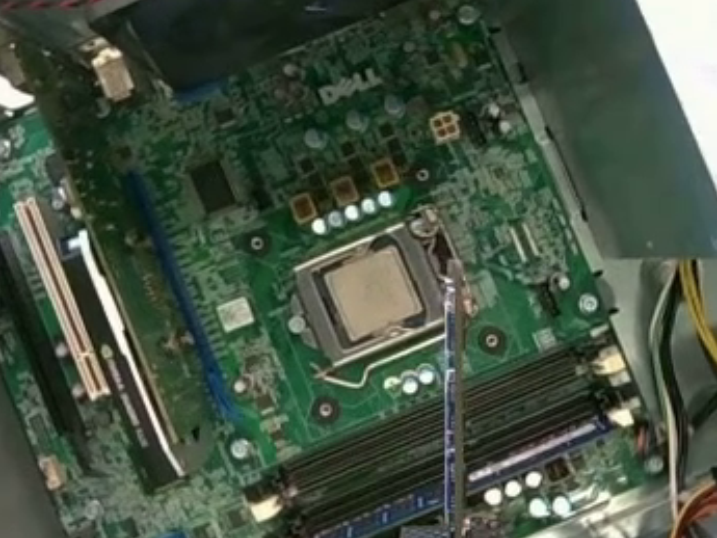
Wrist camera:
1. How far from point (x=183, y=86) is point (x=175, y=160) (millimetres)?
approx. 67 mm
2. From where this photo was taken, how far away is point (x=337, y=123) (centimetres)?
approx. 34.5 cm
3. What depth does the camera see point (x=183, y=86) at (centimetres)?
approx. 28.6 cm
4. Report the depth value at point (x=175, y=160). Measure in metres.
approx. 0.349 m
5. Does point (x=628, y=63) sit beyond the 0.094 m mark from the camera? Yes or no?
yes
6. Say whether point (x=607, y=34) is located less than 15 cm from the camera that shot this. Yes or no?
no
